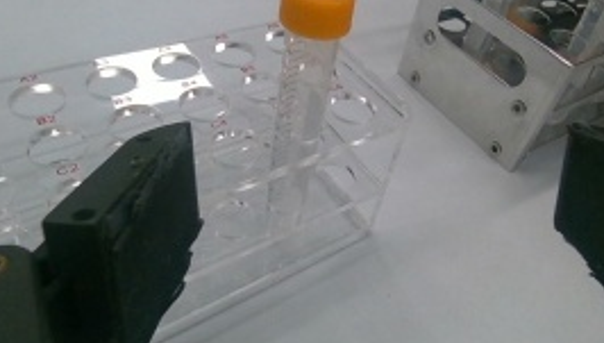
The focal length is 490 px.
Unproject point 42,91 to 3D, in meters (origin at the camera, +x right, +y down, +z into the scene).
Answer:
(-0.088, -0.027, 0.170)

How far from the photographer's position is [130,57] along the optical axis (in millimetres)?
186

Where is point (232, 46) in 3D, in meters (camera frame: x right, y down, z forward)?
(-0.028, -0.052, 0.203)

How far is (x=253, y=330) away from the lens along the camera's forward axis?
0.638 feet

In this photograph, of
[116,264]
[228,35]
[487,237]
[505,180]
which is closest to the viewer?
[116,264]

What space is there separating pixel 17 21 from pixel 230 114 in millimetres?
225

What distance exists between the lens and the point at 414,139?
28.2 centimetres

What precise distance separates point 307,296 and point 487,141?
142 mm

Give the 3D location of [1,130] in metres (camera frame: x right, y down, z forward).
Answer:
(-0.092, -0.013, 0.155)

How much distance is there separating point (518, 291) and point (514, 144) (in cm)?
8.3

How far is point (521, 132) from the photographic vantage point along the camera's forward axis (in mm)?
255

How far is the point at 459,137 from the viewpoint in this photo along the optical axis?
0.287 metres

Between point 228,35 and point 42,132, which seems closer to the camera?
point 42,132

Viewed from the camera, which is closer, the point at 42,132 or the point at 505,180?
the point at 42,132

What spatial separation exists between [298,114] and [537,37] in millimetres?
143

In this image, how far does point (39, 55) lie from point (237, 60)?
16.2 cm

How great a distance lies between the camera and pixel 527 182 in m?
0.268

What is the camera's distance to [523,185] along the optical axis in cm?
26.7

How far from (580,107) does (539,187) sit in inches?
1.94

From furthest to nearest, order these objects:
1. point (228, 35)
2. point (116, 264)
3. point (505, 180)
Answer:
point (505, 180), point (228, 35), point (116, 264)

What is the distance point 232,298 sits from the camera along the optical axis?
20.2 centimetres

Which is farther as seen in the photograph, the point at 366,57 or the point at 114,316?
the point at 366,57

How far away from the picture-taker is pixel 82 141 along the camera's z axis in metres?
0.156
